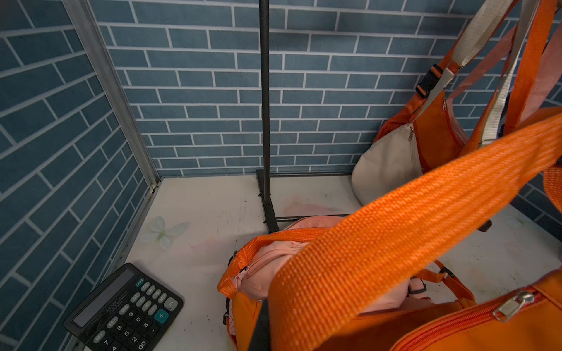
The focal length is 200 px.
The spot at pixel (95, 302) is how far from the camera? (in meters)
Depth: 0.341 meters.

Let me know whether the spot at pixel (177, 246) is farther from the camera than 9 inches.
Yes.

